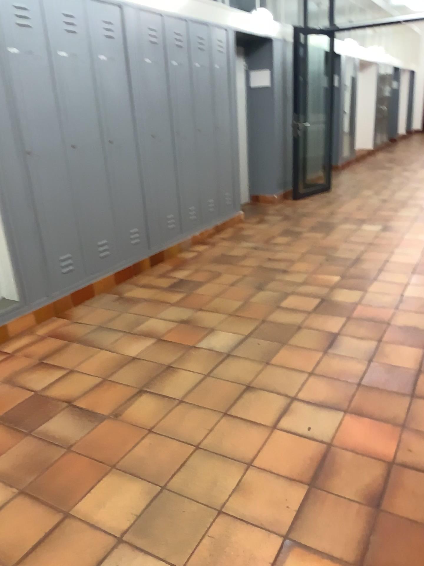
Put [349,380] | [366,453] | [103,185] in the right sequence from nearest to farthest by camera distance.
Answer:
[366,453] → [349,380] → [103,185]

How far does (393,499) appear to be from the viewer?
1.67 m

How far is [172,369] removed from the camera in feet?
8.65

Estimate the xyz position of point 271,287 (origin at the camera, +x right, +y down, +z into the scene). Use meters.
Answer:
(0.48, 0.08, 3.74)

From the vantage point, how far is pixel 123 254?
411cm

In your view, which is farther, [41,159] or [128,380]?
[41,159]

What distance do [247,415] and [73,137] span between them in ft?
7.90

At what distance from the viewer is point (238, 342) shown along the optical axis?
2885 millimetres

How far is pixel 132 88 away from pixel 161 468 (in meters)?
3.18

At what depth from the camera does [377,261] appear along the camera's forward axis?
424cm

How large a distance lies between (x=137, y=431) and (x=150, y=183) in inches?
106

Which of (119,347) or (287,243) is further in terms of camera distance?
(287,243)

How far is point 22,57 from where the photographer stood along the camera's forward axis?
2.99 m

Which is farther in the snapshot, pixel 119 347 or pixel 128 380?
pixel 119 347

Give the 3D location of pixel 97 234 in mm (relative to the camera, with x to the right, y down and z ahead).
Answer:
(-920, -342, 3783)

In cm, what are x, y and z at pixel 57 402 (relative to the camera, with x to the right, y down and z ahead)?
(-78, 63, 237)

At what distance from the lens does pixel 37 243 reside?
3318mm

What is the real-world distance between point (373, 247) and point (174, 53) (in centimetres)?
265

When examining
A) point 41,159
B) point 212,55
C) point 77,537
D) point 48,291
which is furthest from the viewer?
point 212,55

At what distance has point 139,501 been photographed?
5.67ft

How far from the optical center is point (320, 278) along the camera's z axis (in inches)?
153

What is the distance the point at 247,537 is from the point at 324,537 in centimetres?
25

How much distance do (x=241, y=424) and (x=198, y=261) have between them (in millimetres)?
2522
